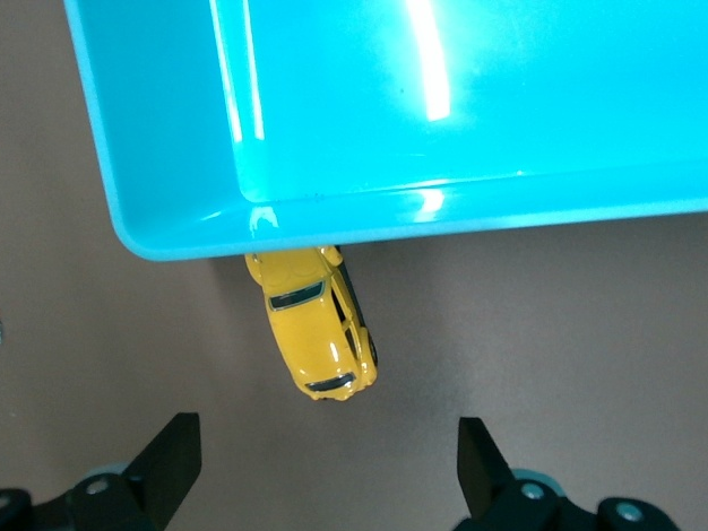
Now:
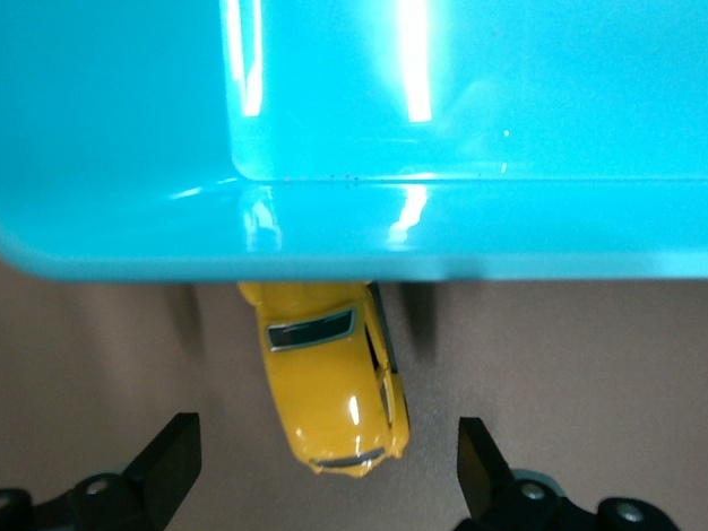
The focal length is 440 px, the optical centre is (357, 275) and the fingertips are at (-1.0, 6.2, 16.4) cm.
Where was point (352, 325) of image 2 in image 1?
[322, 291]
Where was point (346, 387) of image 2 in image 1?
[325, 334]
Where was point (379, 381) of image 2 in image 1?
[344, 327]
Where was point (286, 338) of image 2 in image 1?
[282, 302]
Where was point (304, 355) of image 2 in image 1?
[293, 312]
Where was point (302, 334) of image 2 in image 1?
[292, 299]
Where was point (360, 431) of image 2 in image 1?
[339, 365]
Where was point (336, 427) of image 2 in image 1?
[323, 364]
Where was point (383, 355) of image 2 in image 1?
[349, 310]
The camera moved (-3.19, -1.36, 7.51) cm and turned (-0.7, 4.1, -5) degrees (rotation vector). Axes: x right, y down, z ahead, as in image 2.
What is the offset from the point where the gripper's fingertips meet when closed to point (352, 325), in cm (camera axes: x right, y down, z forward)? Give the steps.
Same point in image 1: (322, 291)
Lens distortion: small
Without the rotation = (322, 291) rotated by (0.7, -4.1, 5) degrees = (289, 281)
Shift in x = 289 − 352 = -63 px
Pixels from centre = 289 − 357 = -68 px
Depth = (focal length × move right − pixels from centre × move ahead) ÷ shift = (440 × (-3.19) − (-68) × 7.51) ÷ (-63) = (-1403.6 − (-510.68)) ÷ (-63) = -892.92 ÷ (-63) = 14.2 cm
Right of the camera = (x − centre x) × depth ÷ focal length = (352 − 357) × 14.2 ÷ 440 = -0.2 cm
Down from the camera = (y − centre y) × depth ÷ focal length = (325 − 275) × 14.2 ÷ 440 = 1.6 cm
Offset = (right, down, depth) − fingertips = (-0.2, 1.6, 14.2) − (-1.0, 6.2, 16.4) = (0.8, -4.6, -2.2) cm
Between the fingers? no
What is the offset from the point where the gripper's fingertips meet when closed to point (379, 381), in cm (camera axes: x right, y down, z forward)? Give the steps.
Same point in image 1: (344, 327)
Lens distortion: small
Without the rotation = (344, 327) rotated by (0.7, -4.1, 5) degrees = (308, 319)
Shift in x = 308 − 379 = -71 px
Pixels from centre = 308 − 357 = -49 px
Depth = (focal length × move right − pixels from centre × move ahead) ÷ shift = (440 × (-3.19) − (-49) × 7.51) ÷ (-71) = (-1403.6 − (-367.99)) ÷ (-71) = -1035.61 ÷ (-71) = 14.6 cm
Right of the camera = (x − centre x) × depth ÷ focal length = (379 − 357) × 14.6 ÷ 440 = 0.7 cm
Down from the camera = (y − centre y) × depth ÷ focal length = (381 − 275) × 14.6 ÷ 440 = 3.5 cm
Offset = (right, down, depth) − fingertips = (0.7, 3.5, 14.6) − (-1.0, 6.2, 16.4) = (1.7, -2.7, -1.8) cm
Between the fingers? no
